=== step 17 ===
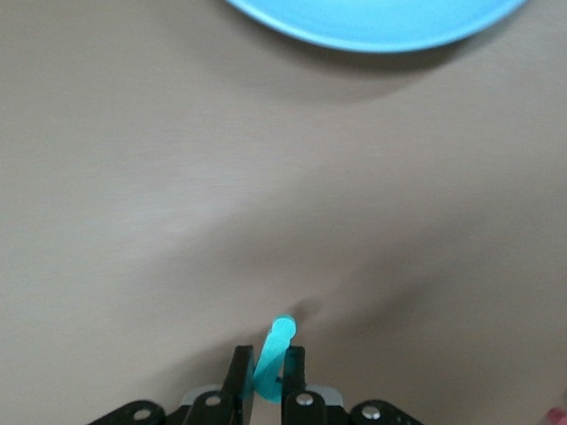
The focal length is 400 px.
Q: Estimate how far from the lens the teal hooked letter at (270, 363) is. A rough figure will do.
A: 146 mm
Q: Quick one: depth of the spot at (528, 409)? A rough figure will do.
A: 193 mm
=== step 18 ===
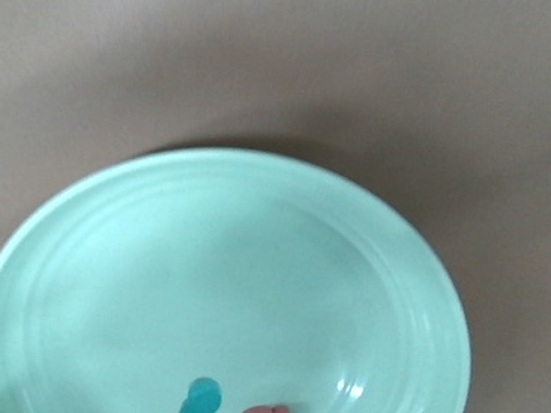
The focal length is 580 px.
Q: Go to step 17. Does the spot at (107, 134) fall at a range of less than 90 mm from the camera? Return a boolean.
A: false
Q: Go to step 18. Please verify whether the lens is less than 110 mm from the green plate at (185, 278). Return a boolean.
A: false
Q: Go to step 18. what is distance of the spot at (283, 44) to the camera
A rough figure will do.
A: 212 mm
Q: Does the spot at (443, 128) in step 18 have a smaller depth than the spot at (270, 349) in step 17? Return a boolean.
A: false
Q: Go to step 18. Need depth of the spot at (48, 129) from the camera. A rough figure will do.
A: 216 mm
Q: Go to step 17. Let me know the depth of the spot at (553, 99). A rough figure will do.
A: 200 mm
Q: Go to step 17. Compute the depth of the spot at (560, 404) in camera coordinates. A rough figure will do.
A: 194 mm
